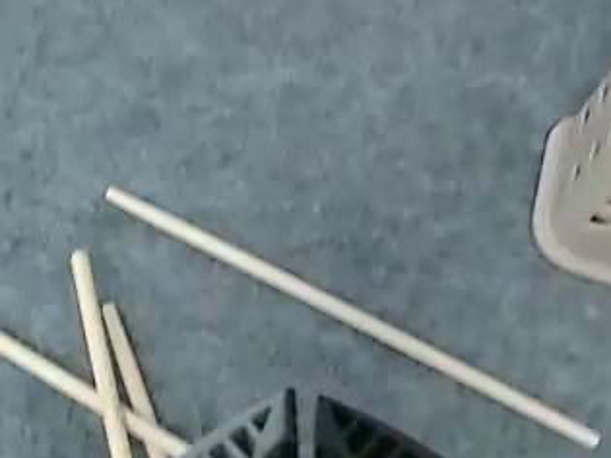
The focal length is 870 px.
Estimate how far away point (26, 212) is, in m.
0.306
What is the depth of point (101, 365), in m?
0.286
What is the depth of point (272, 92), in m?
0.348
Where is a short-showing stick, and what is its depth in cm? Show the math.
Location: (392, 336)
Edges: (107, 191), (598, 441)
Size in the image = √((598 - 107)² + (441 - 191)²) = 551 px
Real size ≈ 19.6 cm
Distance from the camera = focal length × real size / size in the image = 870 × 19.6 / 551 = 30.9 cm
